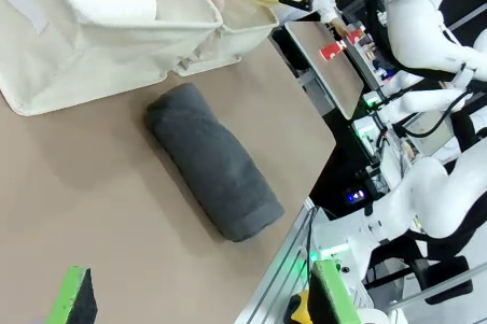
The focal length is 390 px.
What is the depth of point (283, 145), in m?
0.80
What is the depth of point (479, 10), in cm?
303.6
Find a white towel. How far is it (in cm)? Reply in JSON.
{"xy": [107, 0], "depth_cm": 44.1}
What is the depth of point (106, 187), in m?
0.41
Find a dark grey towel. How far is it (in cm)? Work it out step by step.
Position in the image: (232, 191)
Edge pixels: (166, 94), (259, 231)
Apparent size = √((259 - 166)² + (231 - 94)²) = 166 px
Physical size ≈ 20.3 cm
Distance from the camera = focal length × physical size / apparent size = 390 × 20.3 / 166 = 47.7 cm
